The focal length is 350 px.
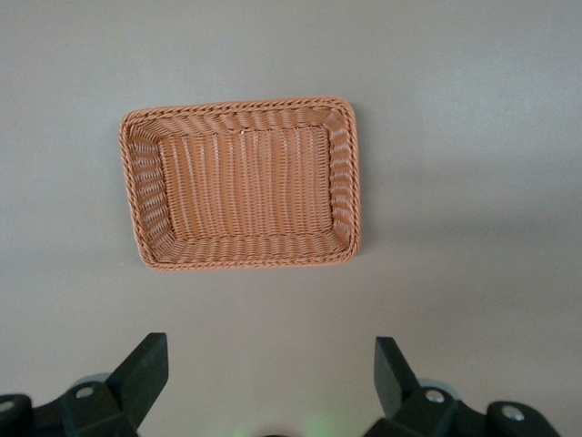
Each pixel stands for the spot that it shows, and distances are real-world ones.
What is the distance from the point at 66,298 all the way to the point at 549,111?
2.867 ft

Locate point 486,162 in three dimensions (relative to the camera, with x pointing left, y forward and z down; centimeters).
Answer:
(-31.1, 56.4, -9.6)

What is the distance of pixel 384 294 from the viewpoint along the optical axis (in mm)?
614

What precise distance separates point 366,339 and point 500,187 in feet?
1.125

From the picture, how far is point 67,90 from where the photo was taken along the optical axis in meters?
0.560

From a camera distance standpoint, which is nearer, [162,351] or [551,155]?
[162,351]

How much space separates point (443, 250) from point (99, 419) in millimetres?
587

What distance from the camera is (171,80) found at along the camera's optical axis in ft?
1.814

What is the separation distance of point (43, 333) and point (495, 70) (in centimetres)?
89.9

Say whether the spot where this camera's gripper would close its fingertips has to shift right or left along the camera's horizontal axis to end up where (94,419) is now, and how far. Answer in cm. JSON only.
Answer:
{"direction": "left", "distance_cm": 4.3}

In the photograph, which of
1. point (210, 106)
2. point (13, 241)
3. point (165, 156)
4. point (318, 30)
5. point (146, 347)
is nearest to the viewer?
point (146, 347)

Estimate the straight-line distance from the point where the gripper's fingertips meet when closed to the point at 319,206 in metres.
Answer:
0.430

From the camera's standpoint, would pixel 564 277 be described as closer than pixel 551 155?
No

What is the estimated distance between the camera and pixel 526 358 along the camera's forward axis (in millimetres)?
630

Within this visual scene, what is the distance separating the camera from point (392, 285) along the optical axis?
0.610m

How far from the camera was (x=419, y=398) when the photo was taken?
0.104 meters

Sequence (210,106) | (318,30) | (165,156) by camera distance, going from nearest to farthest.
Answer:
(210,106) → (318,30) → (165,156)

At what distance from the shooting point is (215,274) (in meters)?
0.617

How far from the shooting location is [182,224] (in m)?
0.599

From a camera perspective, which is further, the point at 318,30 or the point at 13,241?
the point at 13,241

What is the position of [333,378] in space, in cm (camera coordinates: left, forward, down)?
(-7.3, 65.0, 28.9)

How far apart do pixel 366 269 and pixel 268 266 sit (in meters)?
0.174

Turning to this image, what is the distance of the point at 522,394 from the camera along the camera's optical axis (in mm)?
646

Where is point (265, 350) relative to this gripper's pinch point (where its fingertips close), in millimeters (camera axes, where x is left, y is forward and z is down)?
(42, 479, 173)

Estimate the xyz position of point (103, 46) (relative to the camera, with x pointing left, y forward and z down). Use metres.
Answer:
(0.298, 0.545, -0.274)

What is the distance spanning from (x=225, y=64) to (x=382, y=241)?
0.382 m

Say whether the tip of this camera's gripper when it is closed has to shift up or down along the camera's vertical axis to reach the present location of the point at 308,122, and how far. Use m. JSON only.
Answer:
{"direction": "up", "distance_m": 0.216}
